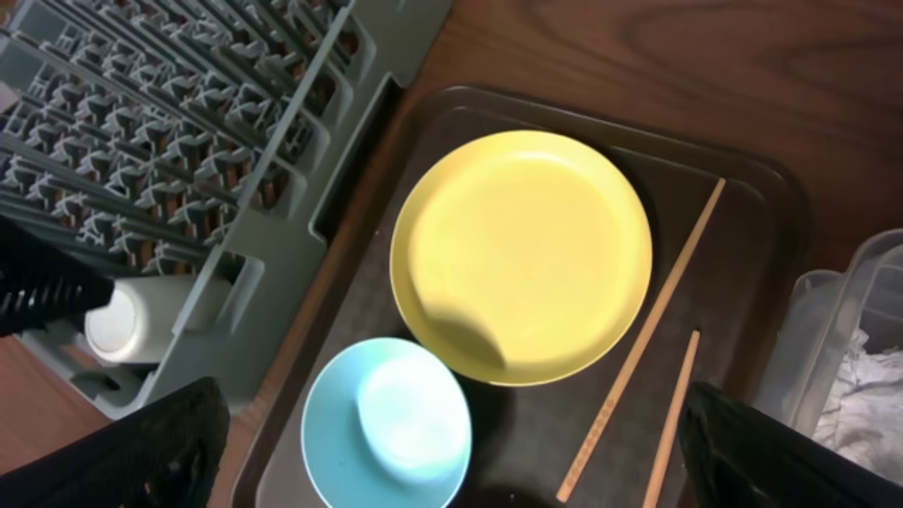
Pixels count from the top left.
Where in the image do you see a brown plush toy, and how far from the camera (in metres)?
This photo doesn't show any brown plush toy.
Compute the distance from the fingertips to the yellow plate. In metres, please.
Looks like 0.253 m.
